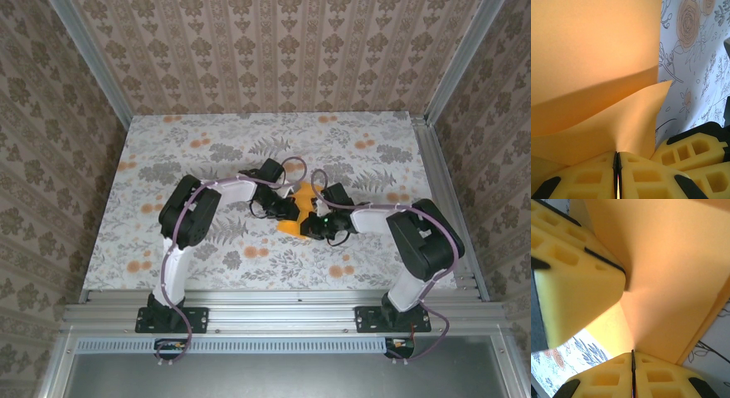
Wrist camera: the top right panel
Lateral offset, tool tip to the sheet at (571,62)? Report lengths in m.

left 0.019

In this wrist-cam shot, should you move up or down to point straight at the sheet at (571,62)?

up

